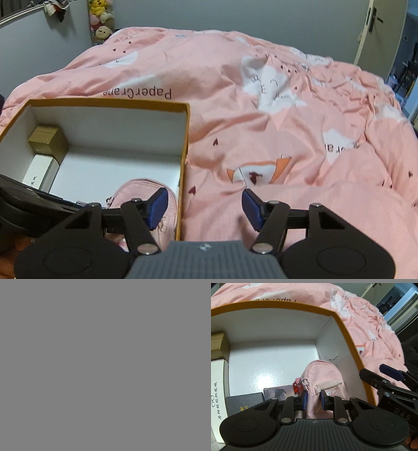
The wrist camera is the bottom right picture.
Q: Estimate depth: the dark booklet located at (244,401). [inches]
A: Roughly 4.7 inches.
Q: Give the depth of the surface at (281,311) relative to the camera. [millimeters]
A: Roughly 144 millimeters.
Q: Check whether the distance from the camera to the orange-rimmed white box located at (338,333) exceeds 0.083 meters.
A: Yep.
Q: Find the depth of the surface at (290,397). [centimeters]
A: Roughly 9.7 centimeters.
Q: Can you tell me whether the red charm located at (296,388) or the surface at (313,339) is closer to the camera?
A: The red charm located at (296,388).
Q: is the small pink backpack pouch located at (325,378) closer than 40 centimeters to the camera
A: Yep.
